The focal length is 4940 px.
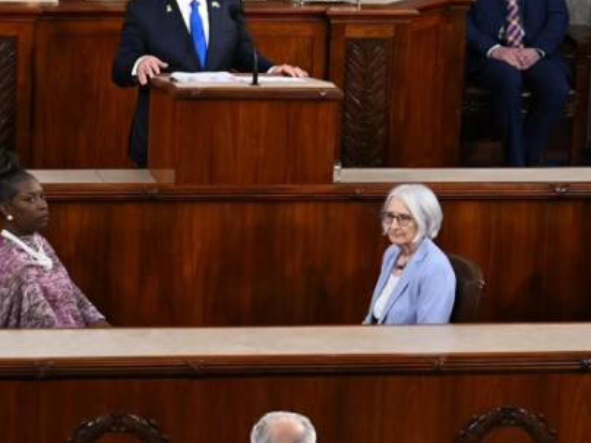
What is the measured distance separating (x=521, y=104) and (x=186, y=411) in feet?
27.0

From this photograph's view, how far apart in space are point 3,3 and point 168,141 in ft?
8.61

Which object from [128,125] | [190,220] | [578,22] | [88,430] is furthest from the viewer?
[578,22]

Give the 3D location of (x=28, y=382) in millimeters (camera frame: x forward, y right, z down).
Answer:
(14768, -798, 481)

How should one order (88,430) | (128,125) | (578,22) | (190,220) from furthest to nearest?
(578,22) → (128,125) → (190,220) → (88,430)

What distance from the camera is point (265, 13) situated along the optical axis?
67.6 feet

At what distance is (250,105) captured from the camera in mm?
17594

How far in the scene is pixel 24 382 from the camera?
14.8 m

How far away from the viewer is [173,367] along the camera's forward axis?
14879mm

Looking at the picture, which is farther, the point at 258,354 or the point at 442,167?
the point at 442,167

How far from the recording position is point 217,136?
57.5ft

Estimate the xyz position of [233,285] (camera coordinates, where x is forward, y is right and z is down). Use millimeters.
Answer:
(17678, -223, 230)

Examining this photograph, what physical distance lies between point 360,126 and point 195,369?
239 inches

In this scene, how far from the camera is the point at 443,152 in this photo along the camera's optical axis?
2144 centimetres

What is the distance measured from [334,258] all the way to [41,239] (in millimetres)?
1777

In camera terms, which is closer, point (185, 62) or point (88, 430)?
point (88, 430)

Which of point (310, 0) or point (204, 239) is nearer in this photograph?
point (204, 239)

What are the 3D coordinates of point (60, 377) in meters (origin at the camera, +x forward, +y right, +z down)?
(14.79, -0.70, 0.47)

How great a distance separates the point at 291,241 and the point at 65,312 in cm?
175

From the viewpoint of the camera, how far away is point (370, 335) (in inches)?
616

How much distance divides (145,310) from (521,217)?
1600mm

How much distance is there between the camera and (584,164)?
25.6 meters

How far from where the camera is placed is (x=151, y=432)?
1495 centimetres
